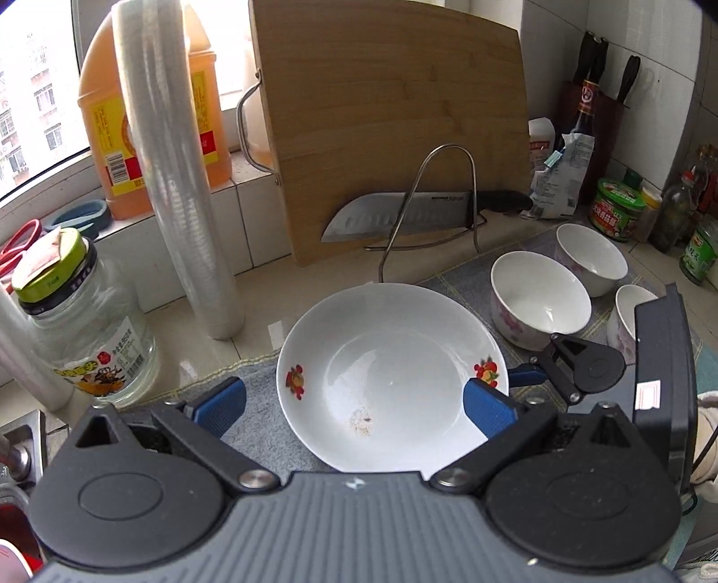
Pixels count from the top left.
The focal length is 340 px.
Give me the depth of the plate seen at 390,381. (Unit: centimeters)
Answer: about 27.9 cm
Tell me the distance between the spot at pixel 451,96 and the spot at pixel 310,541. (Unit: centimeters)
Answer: about 38.6 cm
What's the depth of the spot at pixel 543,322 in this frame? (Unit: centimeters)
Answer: about 32.1 cm
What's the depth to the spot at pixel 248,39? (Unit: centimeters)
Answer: about 23.9 cm
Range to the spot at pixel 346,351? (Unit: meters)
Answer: about 0.297 m
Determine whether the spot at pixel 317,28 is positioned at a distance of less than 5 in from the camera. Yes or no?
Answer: no
